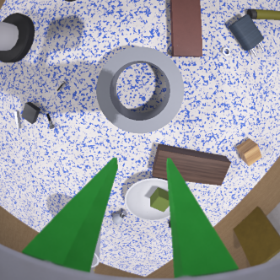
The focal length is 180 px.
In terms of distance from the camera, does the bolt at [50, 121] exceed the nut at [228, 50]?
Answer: yes
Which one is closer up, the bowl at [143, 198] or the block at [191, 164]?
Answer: The block is closer.
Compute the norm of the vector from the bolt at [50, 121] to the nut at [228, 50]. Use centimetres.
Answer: Best guess: 31.0 cm.
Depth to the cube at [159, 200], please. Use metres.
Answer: Around 0.291 m.
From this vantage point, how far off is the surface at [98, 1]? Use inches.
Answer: Depth: 8.4 in.
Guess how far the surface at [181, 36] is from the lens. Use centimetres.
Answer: The camera is 21.1 cm from the surface at [181, 36].
